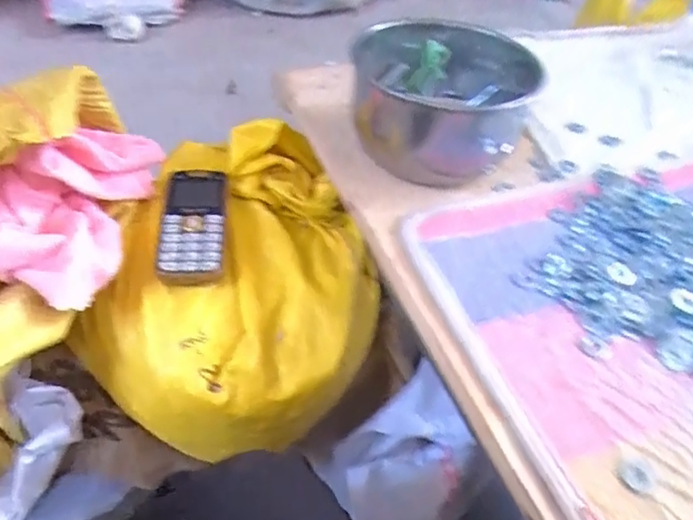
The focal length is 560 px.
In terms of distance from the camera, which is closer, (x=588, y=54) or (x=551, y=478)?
(x=551, y=478)

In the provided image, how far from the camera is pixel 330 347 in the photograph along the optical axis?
487mm

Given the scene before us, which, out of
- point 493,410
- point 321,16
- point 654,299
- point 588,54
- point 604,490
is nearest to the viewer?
point 604,490

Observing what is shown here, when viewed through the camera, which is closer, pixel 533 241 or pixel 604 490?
pixel 604 490

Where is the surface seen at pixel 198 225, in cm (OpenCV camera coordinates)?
(-13.2, -3.1, 50.1)

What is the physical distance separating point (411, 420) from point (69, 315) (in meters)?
0.308

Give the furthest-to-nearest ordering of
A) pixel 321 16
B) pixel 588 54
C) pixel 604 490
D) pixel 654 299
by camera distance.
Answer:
pixel 321 16, pixel 588 54, pixel 654 299, pixel 604 490

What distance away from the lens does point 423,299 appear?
0.408m

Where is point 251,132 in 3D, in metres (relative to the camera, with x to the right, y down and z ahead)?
(-0.095, -0.127, 0.565)

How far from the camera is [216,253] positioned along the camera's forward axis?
490 millimetres

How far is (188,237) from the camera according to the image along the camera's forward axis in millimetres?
491

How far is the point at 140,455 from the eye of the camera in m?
0.525

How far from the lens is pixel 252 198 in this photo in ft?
1.818

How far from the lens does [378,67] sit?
58.2 cm

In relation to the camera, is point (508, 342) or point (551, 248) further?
point (551, 248)

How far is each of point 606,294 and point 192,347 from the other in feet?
1.064

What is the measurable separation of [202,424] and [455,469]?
10.44 inches

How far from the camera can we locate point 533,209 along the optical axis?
49.4 cm

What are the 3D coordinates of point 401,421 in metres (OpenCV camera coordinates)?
(0.052, 0.154, 0.535)

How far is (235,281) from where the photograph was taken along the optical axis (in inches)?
19.21

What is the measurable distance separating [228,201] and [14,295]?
0.639 feet

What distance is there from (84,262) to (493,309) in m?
0.306

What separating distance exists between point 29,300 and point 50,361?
4.39 inches
